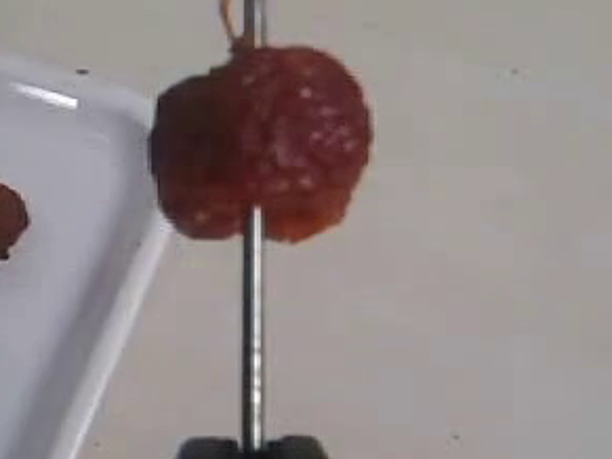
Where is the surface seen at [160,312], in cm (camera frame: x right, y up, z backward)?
(-4.0, -2.3, -28.0)

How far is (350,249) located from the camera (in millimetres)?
283

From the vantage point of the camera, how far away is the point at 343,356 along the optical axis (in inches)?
10.74

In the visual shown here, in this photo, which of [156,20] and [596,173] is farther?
[156,20]

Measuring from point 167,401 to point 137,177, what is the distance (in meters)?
0.064

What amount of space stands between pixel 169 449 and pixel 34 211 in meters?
0.078

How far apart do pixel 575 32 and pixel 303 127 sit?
0.707 ft

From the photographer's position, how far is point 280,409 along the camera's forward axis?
26.9 cm

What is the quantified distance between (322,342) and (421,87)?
0.080 metres

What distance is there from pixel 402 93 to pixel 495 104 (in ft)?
0.085

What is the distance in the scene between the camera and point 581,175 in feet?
0.939

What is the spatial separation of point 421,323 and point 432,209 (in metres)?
0.032

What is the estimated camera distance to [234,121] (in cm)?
10.5

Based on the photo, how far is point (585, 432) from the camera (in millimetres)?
262

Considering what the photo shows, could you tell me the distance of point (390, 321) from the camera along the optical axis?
27.5 centimetres

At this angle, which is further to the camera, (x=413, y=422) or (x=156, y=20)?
(x=156, y=20)

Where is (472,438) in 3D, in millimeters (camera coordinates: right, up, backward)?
(41, -52, -264)

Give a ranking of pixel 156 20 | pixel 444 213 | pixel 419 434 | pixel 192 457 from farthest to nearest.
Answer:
pixel 156 20
pixel 444 213
pixel 419 434
pixel 192 457

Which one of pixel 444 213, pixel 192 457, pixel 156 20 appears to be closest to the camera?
pixel 192 457

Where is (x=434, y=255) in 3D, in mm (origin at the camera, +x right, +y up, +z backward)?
(34, -7, -281)

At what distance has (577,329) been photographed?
0.272 metres

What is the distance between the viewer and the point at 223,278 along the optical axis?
282 mm

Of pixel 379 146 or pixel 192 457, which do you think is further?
pixel 379 146
